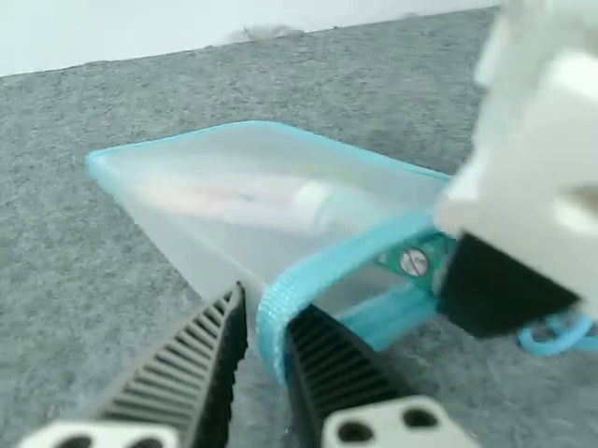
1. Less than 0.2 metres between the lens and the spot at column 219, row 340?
yes
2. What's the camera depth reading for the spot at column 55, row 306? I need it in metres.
0.228 metres
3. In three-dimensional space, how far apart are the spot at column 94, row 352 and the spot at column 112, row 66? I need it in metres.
0.295 metres
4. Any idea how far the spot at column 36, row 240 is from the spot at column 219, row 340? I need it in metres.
0.215 metres
